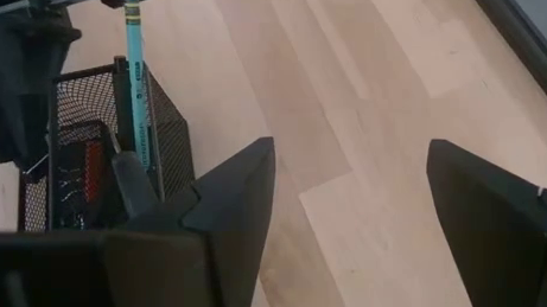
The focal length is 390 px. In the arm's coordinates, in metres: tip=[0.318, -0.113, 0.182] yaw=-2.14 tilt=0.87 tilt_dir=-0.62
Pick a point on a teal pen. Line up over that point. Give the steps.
Teal pen: at (137, 74)
Where the gripper would land: (316, 259)
Gap right in the image: about -0.107 m
Gap up in the image: about 0.084 m
Image right, in the arm's axes = (cos(yaw), sin(yaw)) = (cos(-2.14), sin(-2.14)) = (-0.539, -0.842)
Image up, in the arm's axes = (-sin(yaw), cos(yaw)) = (0.842, -0.539)
Move = gap right * image right + gap up * image up = -0.107 * (-0.539, -0.842) + 0.084 * (0.842, -0.539) = (0.128, 0.045) m
New position = tip + move = (0.318, -0.113) + (0.128, 0.045) = (0.446, -0.068) m
Distance to move = sqrt(0.128^2 + 0.045^2) = 0.136 m
Lined up before moving (within 0.02 m)? 0.136 >= 0.02, so no
